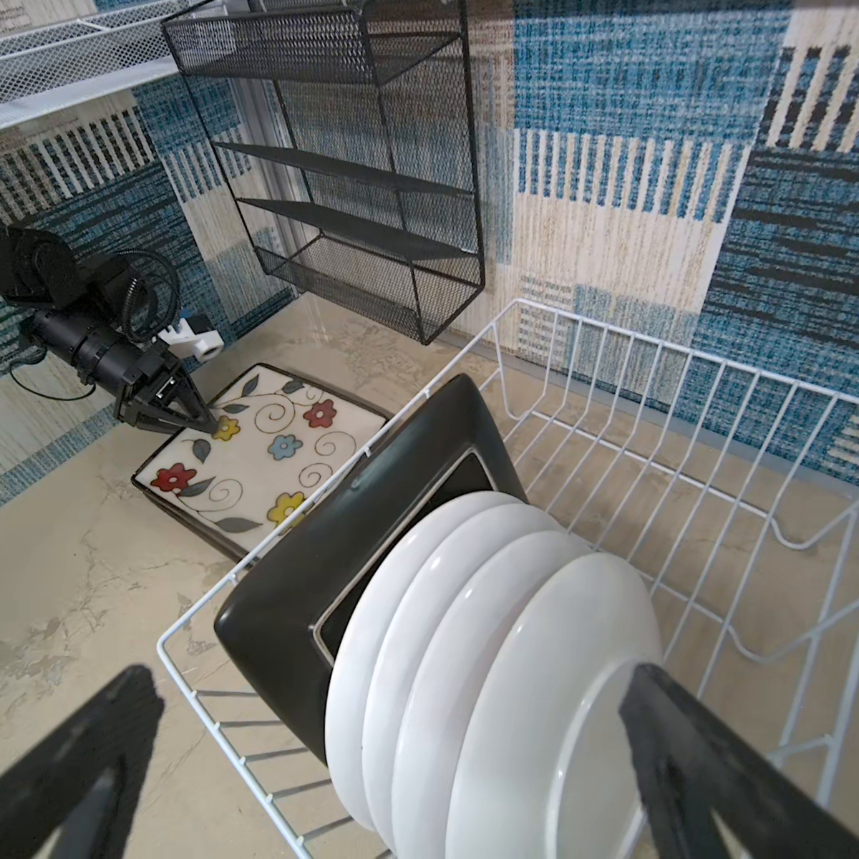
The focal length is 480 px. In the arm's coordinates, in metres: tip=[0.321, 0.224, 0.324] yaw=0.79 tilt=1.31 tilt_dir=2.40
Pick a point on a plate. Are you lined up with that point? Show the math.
Plate: pixel (487, 606)
Where the gripper would land, going straight down: below the picture
Offset right in the picture ≈ 0.031 m
Offset up in the picture ≈ 0.082 m
Picture right, in the arm's axes = (cos(yaw), sin(yaw)) = (cos(0.79), sin(0.79)) = (0.704, 0.710)
Picture up, in the arm's axes = (-sin(yaw), cos(yaw)) = (-0.710, 0.704)
Move = offset right × picture right + offset up × picture up = 0.031 × (0.704, 0.710) + 0.082 × (-0.710, 0.704) = (-0.036, 0.080) m
Target = tip + move = (0.321, 0.224) + (-0.036, 0.080) = (0.285, 0.304) m
Distance to move = √((-0.036)² + 0.080²) = 0.088 m
Lined up (within 0.02 m)? 0.088 ≥ 0.02, so no
